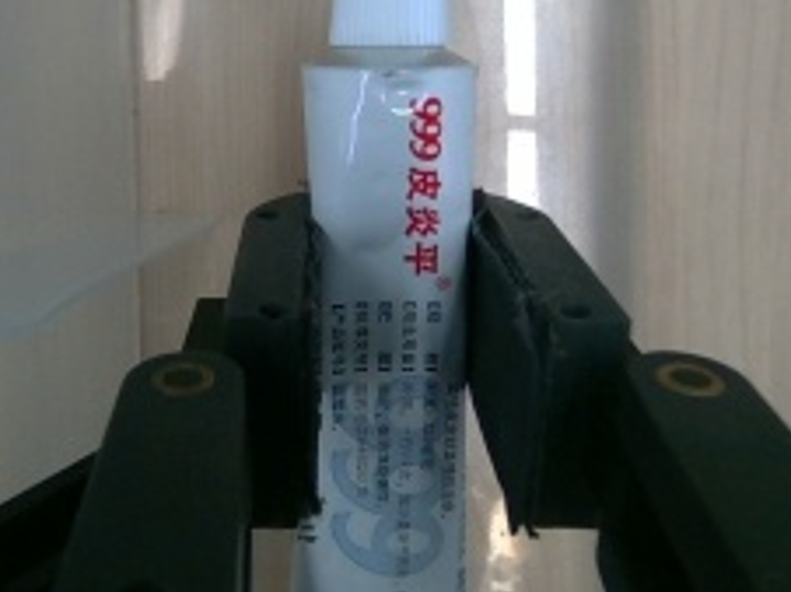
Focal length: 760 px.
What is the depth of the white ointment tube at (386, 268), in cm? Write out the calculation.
Actual size ≈ 1.8 cm
Opposite edges: (323, 267), (463, 270)
Size in pixels = √((463 - 323)² + (270 - 267)²) = 140 px
Distance = focal length × actual size / size in pixels = 760 × 1.8 / 140 = 9.8 cm
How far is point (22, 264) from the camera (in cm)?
15.7
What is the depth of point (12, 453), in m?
0.159
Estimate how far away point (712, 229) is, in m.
0.153
